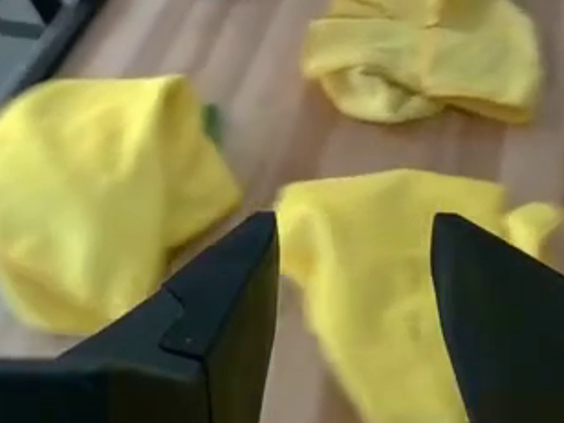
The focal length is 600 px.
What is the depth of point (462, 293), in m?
0.090
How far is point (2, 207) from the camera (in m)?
0.393
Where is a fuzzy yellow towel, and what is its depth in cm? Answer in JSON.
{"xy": [420, 46], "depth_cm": 49.4}
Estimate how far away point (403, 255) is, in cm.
34.8
